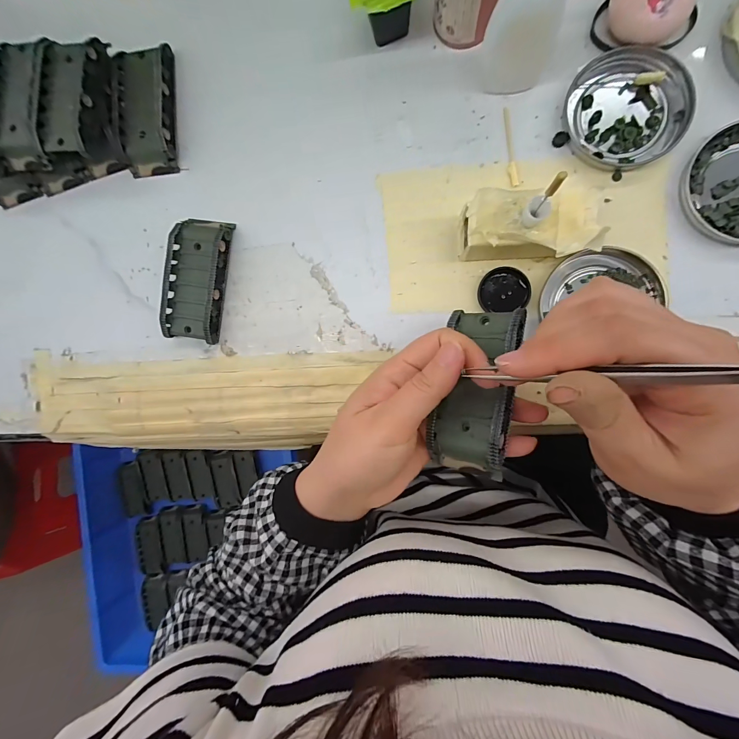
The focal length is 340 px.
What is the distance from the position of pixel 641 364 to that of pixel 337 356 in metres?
0.19

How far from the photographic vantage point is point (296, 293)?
0.27 m

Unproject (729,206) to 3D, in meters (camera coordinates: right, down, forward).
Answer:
(0.243, -0.110, 0.226)

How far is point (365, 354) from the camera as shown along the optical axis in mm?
262

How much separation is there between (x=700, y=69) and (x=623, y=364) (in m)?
0.27

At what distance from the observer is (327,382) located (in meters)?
0.26

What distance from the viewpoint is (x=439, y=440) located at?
0.659 ft

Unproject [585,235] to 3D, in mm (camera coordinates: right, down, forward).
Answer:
(135, -83, 209)

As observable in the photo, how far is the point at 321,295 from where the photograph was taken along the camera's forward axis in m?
0.27

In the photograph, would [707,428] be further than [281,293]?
No

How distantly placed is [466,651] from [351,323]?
0.21 m

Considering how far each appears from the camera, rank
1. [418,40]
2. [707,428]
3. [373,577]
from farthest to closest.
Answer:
[418,40], [373,577], [707,428]

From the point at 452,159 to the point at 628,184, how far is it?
4.89 inches

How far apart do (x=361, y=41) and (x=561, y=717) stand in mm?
427

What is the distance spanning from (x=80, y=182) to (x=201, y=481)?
471 mm

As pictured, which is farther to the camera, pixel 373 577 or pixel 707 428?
pixel 373 577

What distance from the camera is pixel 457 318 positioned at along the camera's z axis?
0.707 ft

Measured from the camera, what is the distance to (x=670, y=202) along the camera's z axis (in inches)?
9.18

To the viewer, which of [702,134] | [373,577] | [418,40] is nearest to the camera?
[373,577]

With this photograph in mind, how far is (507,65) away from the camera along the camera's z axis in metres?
0.22

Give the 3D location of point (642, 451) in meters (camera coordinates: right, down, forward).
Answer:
(0.111, 0.033, 0.136)

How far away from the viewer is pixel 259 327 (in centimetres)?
27.3

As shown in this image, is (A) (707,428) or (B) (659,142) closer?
(A) (707,428)
